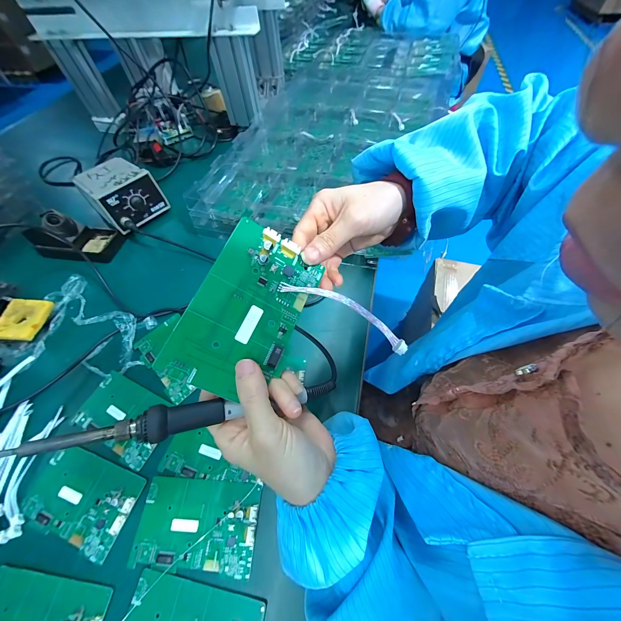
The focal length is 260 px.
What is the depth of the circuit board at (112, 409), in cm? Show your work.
Edge pixels: (83, 402), (155, 448)
True size ≈ 11.6 cm
Apparent size = √((155 − 83)² + (448 − 402)²) = 85 px
Distance from the camera = focal length × true size ÷ apparent size = 260 × 11.6 ÷ 85 = 35.5 cm
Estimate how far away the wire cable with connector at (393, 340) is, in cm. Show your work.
Edge pixels: (282, 282), (407, 349)
True size ≈ 11.8 cm
Apparent size = √((407 − 282)² + (349 − 282)²) = 142 px
Distance from the camera = focal length × true size ÷ apparent size = 260 × 11.8 ÷ 142 = 21.6 cm
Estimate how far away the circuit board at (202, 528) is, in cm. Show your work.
Edge pixels: (140, 518), (255, 532)
True size ≈ 12.8 cm
Apparent size = √((255 − 140)² + (532 − 518)²) = 116 px
Distance from the camera = focal length × true size ÷ apparent size = 260 × 12.8 ÷ 116 = 28.7 cm
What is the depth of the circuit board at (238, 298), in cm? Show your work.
Edge pixels: (290, 241), (200, 389)
True size ≈ 13.3 cm
Apparent size = √((290 − 200)² + (389 − 241)²) = 173 px
Distance from the camera = focal length × true size ÷ apparent size = 260 × 13.3 ÷ 173 = 20.0 cm
